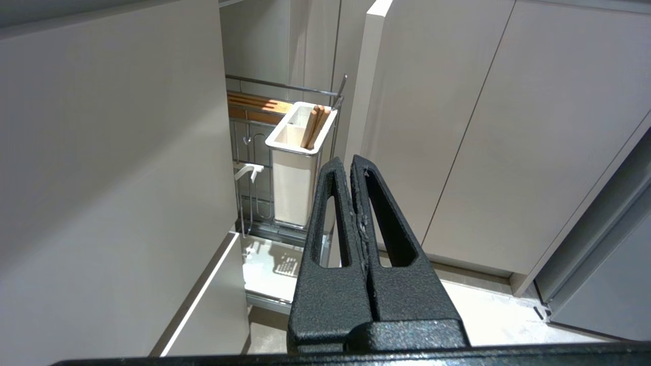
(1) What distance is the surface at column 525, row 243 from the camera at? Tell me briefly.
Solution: Looking through the camera, the surface at column 525, row 243 is about 94.4 centimetres away.
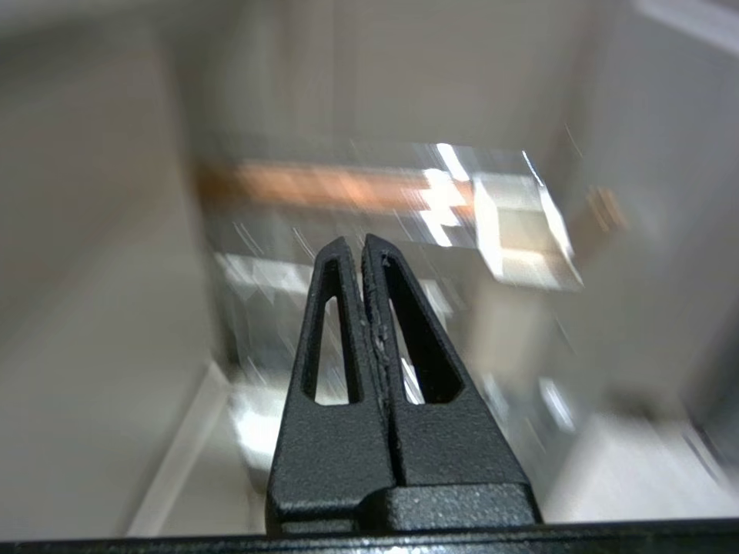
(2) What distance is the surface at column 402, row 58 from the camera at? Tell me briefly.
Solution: Looking through the camera, the surface at column 402, row 58 is about 70.3 centimetres away.
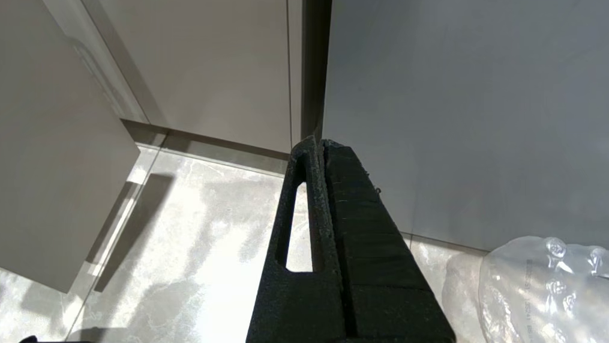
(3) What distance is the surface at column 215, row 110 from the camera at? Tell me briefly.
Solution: Looking through the camera, the surface at column 215, row 110 is about 76.1 centimetres away.
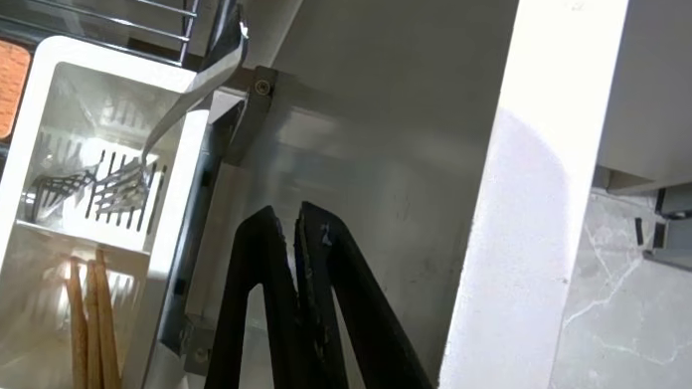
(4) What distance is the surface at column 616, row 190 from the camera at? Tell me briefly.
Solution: Looking through the camera, the surface at column 616, row 190 is about 102.1 centimetres away.
